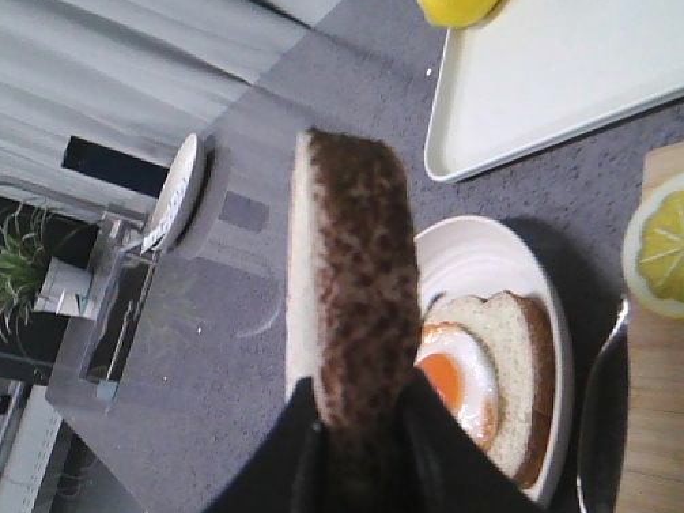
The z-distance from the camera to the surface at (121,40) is 102.1cm.
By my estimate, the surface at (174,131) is 131.4cm from the camera.
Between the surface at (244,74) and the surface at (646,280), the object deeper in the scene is the surface at (244,74).
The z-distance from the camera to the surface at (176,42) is 99.0cm.
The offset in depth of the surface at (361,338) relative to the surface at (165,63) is -95.9cm.
